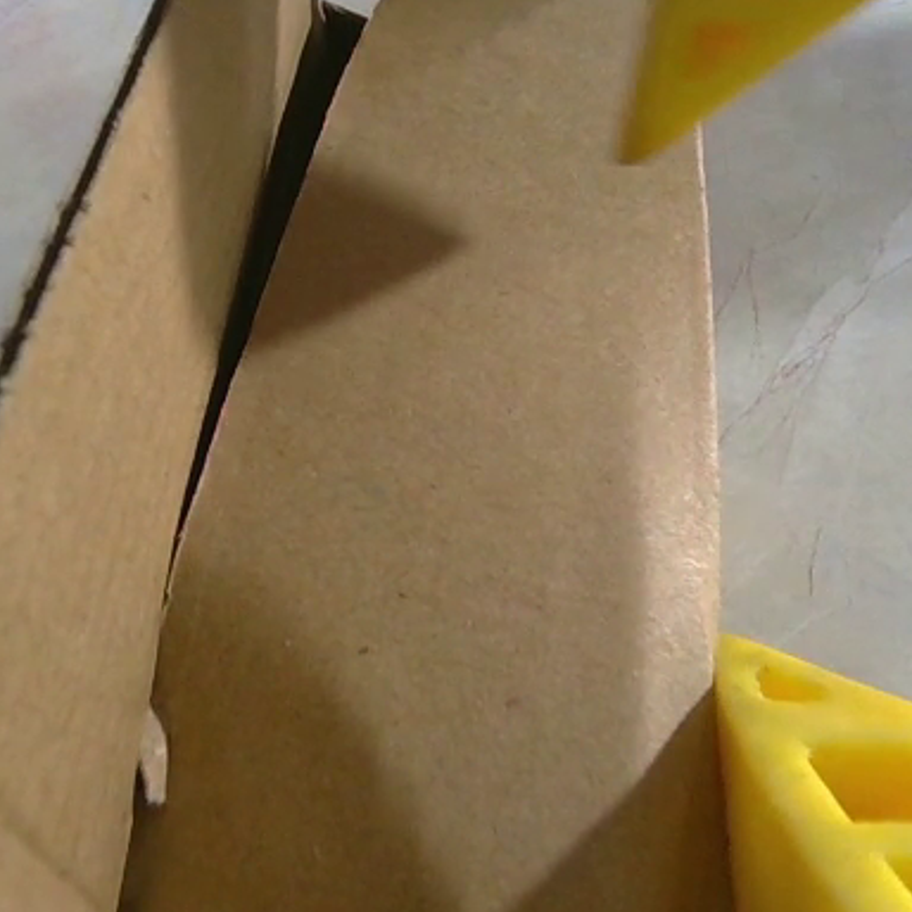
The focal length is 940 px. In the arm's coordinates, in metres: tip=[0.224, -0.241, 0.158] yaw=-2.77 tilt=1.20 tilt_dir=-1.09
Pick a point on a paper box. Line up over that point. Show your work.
Paper box: at (452, 495)
Going straight down, the gripper lands at: (421, 704)
Offset right in the image ≈ 0.008 m
Offset up in the image ≈ 0.011 m
Image right, in the arm's axes = (cos(yaw), sin(yaw)) = (cos(-2.77), sin(-2.77)) = (-0.932, -0.363)
Image up, in the arm's axes = (-sin(yaw), cos(yaw)) = (0.363, -0.932)
Move = offset right × image right + offset up × image up = 0.008 × (-0.932, -0.363) + 0.011 × (0.363, -0.932) = (-0.003, -0.013) m
New position = tip + move = (0.224, -0.241) + (-0.003, -0.013) = (0.221, -0.254) m
Distance to move = √((-0.003)² + (-0.013)²) = 0.013 m
Lined up before the move (within 0.02 m)? 0.013 < 0.02, so yes
